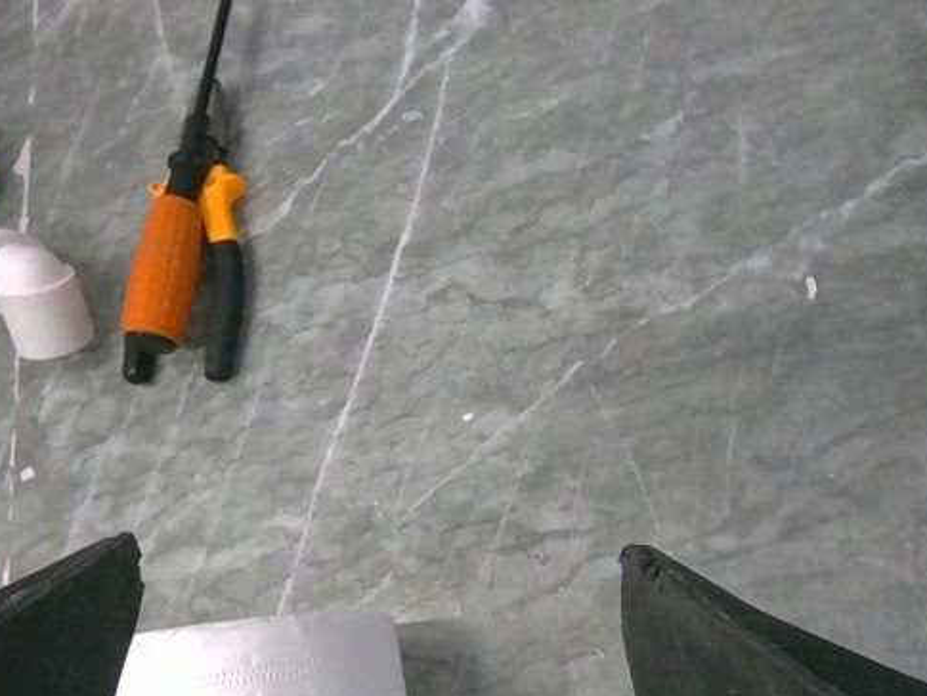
When the white elbow is dragged toward the photo's centre, which side of it trails, left or right?
(A) left (B) right
Answer:
A
If the gripper sweeps from the far left of the camera view to the far right, does it pass the white elbow after or before passing its current position?
(A) before (B) after
Answer:
A
